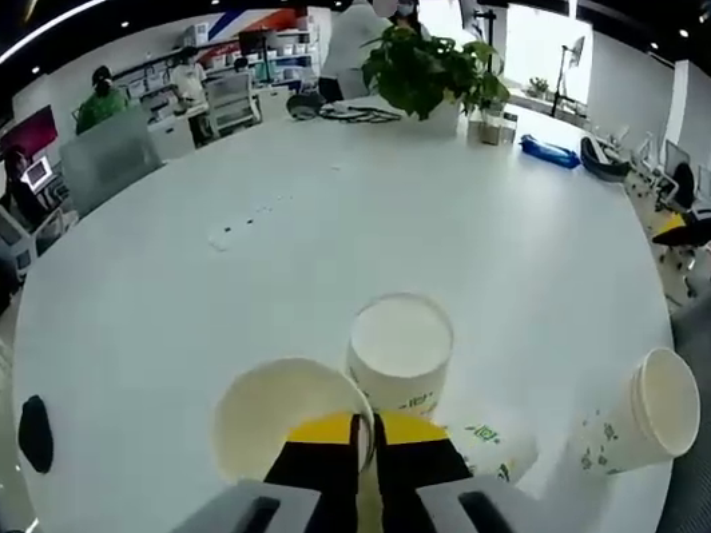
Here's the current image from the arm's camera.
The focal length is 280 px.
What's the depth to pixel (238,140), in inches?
Approximately 30.0in.

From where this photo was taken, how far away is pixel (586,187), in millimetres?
Around 474mm.

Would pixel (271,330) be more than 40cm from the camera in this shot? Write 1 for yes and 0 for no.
0

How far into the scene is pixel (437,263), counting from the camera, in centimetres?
Its depth is about 29.7cm.

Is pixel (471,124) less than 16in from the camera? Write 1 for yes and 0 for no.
0

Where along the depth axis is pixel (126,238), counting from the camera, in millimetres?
It's 394mm away.

